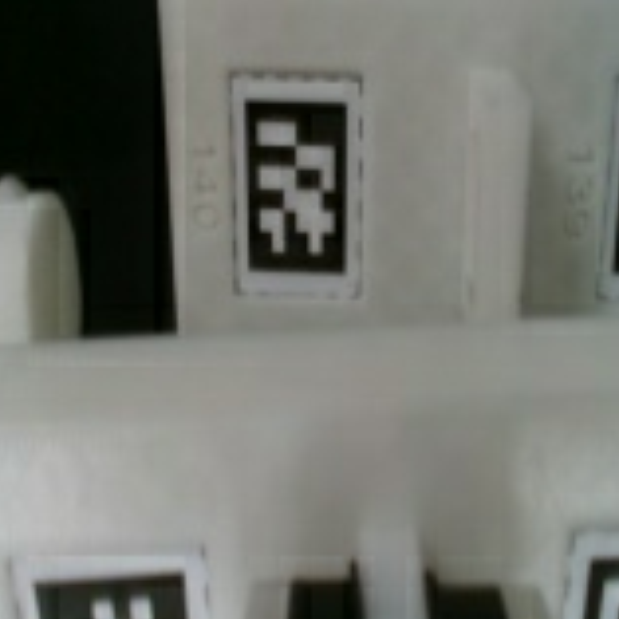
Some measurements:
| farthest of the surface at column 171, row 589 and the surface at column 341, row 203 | the surface at column 341, row 203 |
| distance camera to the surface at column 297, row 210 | 12.6 cm |
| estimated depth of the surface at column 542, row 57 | 11.5 cm |
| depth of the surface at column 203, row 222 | 12.7 cm |
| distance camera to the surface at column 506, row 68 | 11.6 cm |
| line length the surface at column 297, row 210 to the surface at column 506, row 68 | 4.3 cm |
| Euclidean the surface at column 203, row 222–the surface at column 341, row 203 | 2.8 cm |
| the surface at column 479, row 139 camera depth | 10.8 cm |
